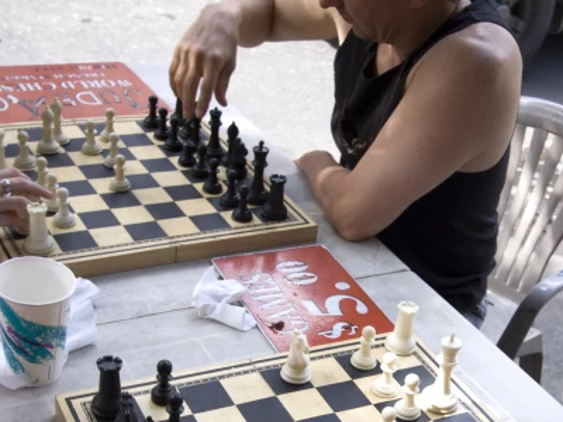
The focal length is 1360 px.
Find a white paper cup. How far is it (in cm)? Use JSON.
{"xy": [34, 315], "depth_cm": 114.3}
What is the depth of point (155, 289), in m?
1.359
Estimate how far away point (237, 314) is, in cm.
131.6
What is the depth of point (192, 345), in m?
1.277
